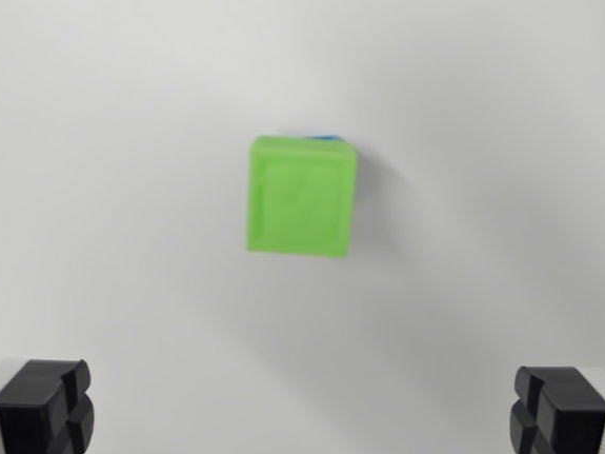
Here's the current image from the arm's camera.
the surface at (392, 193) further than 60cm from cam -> No.
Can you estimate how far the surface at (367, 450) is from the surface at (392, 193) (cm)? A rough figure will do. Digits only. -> 21
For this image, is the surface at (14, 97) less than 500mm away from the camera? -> Yes.
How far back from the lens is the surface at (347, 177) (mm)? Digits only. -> 273
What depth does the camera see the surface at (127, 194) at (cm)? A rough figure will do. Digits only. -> 38
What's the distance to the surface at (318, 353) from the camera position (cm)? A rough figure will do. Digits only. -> 41
